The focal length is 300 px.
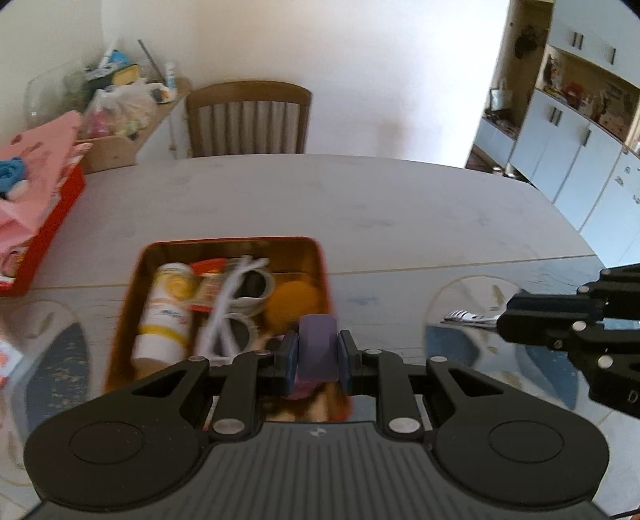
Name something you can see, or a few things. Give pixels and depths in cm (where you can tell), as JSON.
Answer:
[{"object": "open red metal tin", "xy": [321, 277], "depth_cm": 27.0}, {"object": "orange round ball", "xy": [294, 304], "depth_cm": 24.6}, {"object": "purple rounded block", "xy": [317, 344]}]

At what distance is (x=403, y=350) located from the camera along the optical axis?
287mm

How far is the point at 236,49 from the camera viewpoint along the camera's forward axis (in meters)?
0.836

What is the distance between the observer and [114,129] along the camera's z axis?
48.7cm

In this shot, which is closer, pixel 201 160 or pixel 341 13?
pixel 201 160

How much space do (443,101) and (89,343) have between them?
4.664 feet

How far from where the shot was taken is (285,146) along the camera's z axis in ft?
3.551

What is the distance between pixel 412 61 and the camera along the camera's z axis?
946 millimetres

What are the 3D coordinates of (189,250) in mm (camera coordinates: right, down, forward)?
(-130, -16, 286)

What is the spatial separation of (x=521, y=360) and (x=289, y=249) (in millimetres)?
301

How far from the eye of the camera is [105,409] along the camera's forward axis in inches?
2.13

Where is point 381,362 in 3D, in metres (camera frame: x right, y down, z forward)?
(0.023, 0.034, 0.101)

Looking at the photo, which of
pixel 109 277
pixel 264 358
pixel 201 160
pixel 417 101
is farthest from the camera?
pixel 417 101

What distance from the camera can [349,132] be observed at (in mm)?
1164

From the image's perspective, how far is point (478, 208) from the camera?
1.622ft

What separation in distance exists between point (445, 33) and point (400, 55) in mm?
237

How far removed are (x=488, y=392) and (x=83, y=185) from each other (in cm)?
64.9

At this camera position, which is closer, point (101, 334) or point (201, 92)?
point (101, 334)
